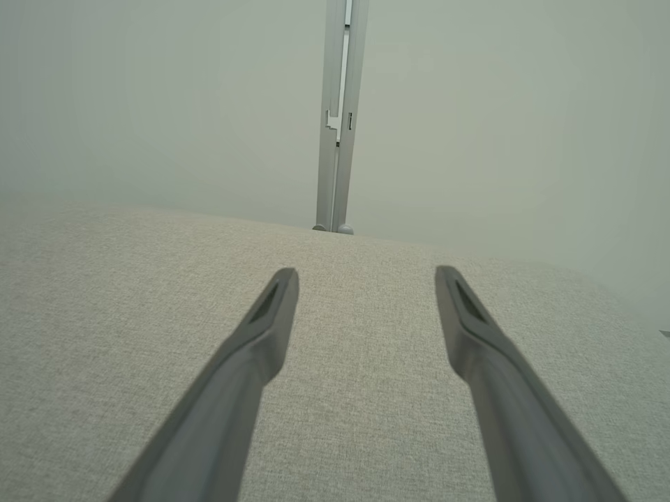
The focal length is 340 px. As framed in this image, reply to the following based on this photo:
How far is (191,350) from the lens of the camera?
274 millimetres

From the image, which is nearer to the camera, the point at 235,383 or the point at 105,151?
the point at 235,383

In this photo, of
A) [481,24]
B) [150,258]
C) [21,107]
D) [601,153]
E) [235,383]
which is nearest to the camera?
[235,383]

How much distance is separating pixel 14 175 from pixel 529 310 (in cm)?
119.8

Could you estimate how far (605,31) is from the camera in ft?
1.948

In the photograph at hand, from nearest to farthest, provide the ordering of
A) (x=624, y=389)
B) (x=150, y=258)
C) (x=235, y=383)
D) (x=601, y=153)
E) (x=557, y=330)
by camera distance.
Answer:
1. (x=235, y=383)
2. (x=624, y=389)
3. (x=557, y=330)
4. (x=150, y=258)
5. (x=601, y=153)

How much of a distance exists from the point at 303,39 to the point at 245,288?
0.567 m

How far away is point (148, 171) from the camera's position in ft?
2.788

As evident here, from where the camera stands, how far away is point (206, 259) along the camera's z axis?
0.395 m

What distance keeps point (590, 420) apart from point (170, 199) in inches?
35.72

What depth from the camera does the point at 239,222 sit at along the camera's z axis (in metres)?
0.520

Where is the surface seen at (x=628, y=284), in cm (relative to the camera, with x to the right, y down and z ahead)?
(72.1, 8.2, 79.4)

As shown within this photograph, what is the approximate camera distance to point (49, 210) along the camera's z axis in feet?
1.620

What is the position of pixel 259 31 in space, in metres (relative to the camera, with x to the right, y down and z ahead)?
(-0.150, -0.438, 0.685)

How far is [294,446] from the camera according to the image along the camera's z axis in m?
0.216

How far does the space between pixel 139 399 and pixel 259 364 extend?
0.205 metres

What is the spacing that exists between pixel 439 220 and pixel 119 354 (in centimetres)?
69.7

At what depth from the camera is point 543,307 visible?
14.78 inches

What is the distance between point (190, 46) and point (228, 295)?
2.069 ft

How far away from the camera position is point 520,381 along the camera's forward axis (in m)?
0.066

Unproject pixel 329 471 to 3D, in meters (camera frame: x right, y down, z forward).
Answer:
(-0.003, 0.133, 0.206)

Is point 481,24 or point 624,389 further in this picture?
point 481,24

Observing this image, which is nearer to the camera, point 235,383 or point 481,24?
point 235,383
